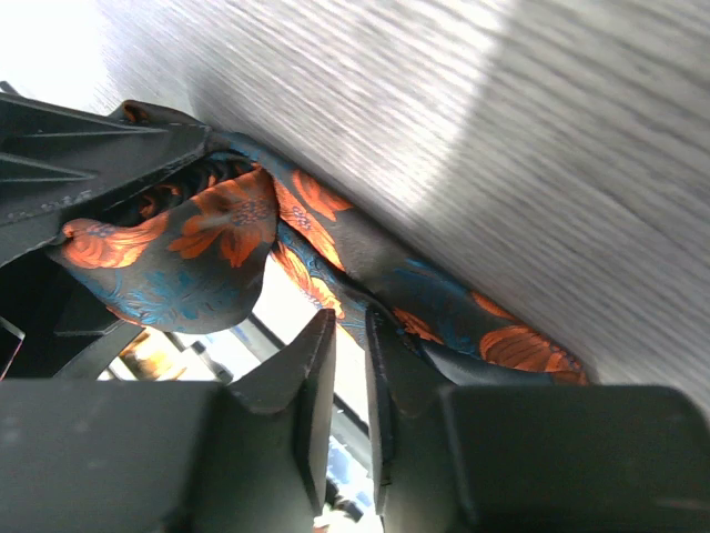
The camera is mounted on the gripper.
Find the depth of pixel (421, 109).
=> Around 79 millimetres.
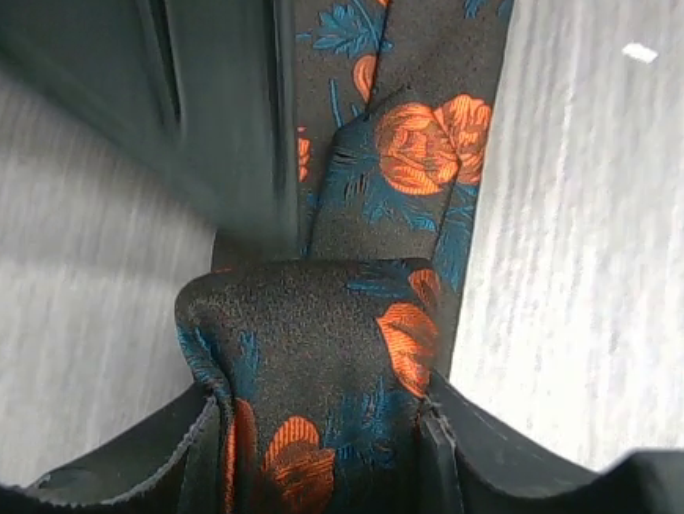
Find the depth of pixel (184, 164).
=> Around 123 millimetres.
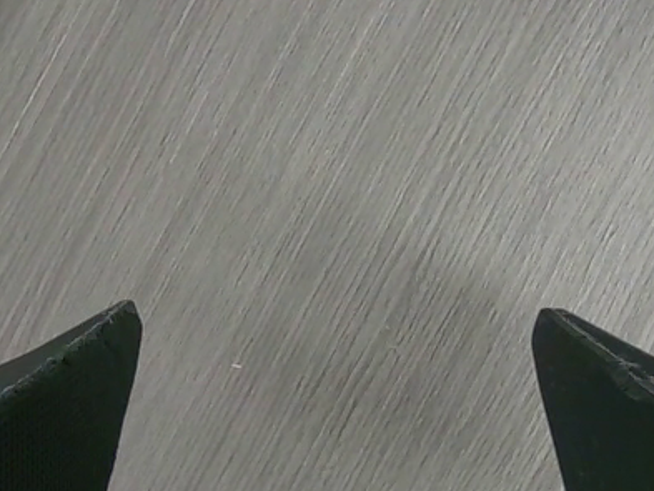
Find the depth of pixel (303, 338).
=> Around 288 millimetres.
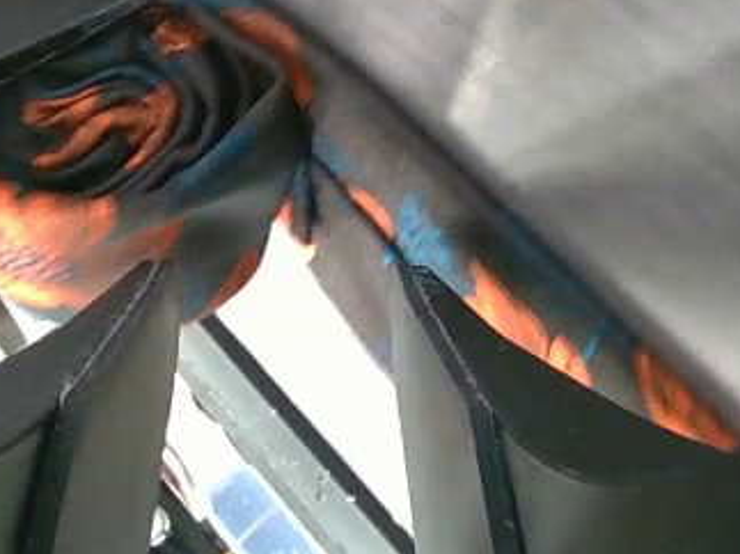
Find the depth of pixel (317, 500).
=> Around 394 millimetres.
